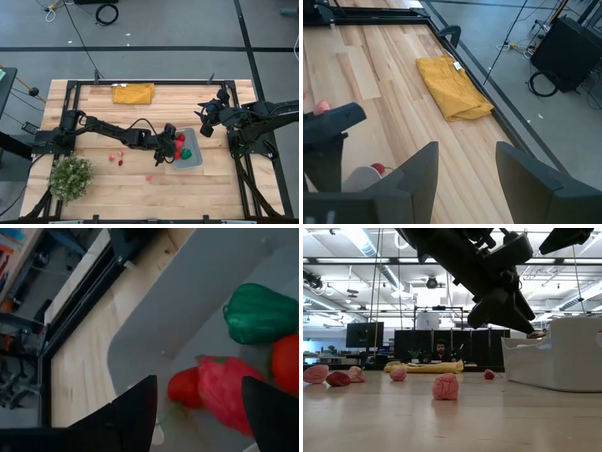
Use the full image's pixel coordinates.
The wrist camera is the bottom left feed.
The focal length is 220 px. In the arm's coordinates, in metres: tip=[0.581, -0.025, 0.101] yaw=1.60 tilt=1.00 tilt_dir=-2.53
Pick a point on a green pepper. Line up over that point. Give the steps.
Green pepper: at (261, 312)
Where the gripper would land: (270, 410)
Gap right in the picture ≈ 0.020 m (as if seen from straight overhead; perspective puts the point's pixel left of the landing spot)
Gap up in the picture ≈ 0.065 m
Picture right, in the arm's axes = (cos(yaw), sin(yaw)) = (cos(1.60), sin(1.60)) = (-0.029, 1.000)
Picture up, in the arm's axes = (-sin(yaw), cos(yaw)) = (-1.000, -0.029)
Move = gap right × picture right + gap up × picture up = 0.020 × (-0.029, 1.000) + 0.065 × (-1.000, -0.029) = (-0.066, 0.018) m
Target = tip + move = (0.581, -0.025) + (-0.066, 0.018) = (0.515, -0.007) m
Distance to move = √((-0.066)² + 0.018²) = 0.068 m
Already lined up (within 0.02 m)? 0.068 ≥ 0.02, so no
